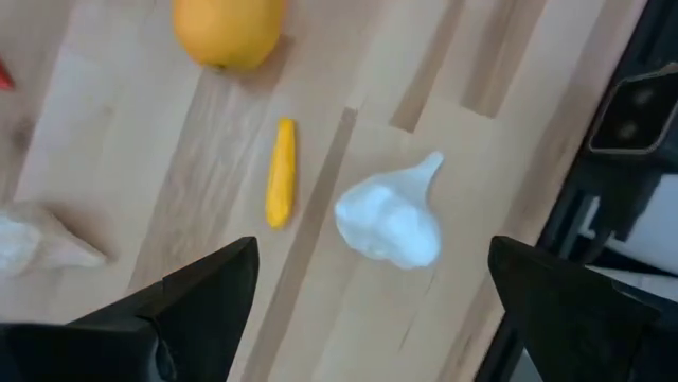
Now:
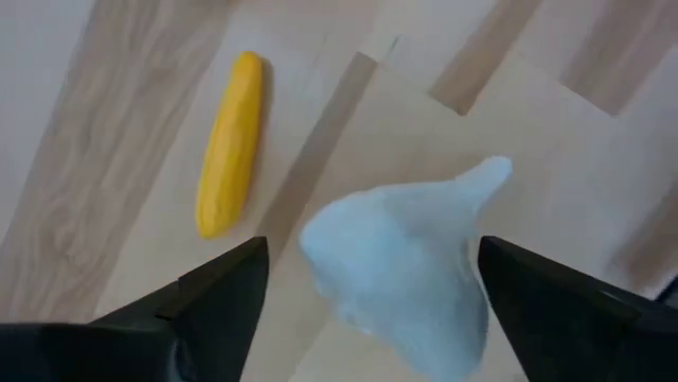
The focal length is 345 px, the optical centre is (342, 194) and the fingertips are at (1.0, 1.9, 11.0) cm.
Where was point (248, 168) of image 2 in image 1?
[292, 183]
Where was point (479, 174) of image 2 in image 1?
[426, 162]
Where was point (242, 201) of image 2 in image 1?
[292, 202]
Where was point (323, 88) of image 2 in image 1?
[329, 129]
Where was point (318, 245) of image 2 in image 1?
[345, 212]
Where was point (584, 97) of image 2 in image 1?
[474, 111]
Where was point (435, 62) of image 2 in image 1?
[390, 105]
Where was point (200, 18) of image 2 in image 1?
[252, 102]
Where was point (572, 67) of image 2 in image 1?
[464, 95]
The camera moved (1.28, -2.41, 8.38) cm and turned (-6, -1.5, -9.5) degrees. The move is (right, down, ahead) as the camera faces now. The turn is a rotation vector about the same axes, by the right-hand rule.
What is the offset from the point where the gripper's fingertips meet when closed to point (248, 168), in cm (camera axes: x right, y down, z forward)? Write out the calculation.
In image 1: (292, 183)
Lens distortion: small
Corrected for the turn = (292, 183) rotated by (6, 1.5, 9.5) degrees = (306, 139)
Parallax in x = 306 - 248 = 58 px
Pixels from centre = 306 - 342 = -36 px
Depth = (focal length × move right - pixels from centre × move ahead) / parallax = (345 × 1.28 - (-36) × 8.38) / 58 = (441.6 - (-301.68)) / 58 = 743.28 / 58 = 12.8 cm
Right of the camera = (x - centre x) × depth / focal length = (248 - 342) × 12.8 / 345 = -3.5 cm
Down from the camera = (y - centre y) × depth / focal length = (168 - 194) × 12.8 / 345 = -1.0 cm
From the fingertips = (right, down, depth) - fingertips = (-3.5, -1.0, 12.8) - (1.0, 1.9, 11.0) = (-4.5, -2.9, 1.8) cm
Between the fingers? no
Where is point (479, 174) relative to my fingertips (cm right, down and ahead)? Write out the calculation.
In image 1: (426, 162)
Lens distortion: small
Corrected for the turn = (426, 162) rotated by (6, 1.5, 9.5) degrees = (444, 140)
Parallax in x = 444 - 479 = -35 px
Pixels from centre = 444 - 342 = 102 px
Depth = (focal length × move right - pixels from centre × move ahead) / parallax = (345 × 1.28 - 102 × 8.38) / (-35) = (441.6 - 854.76) / (-35) = -413.16 / (-35) = 11.8 cm
Right of the camera = (x - centre x) × depth / focal length = (479 - 342) × 11.8 / 345 = 4.7 cm
Down from the camera = (y - centre y) × depth / focal length = (174 - 194) × 11.8 / 345 = -0.7 cm
From the fingertips = (right, down, depth) - fingertips = (4.7, -0.7, 11.8) - (1.0, 1.9, 11.0) = (3.7, -2.6, 0.8) cm
Between the fingers? no
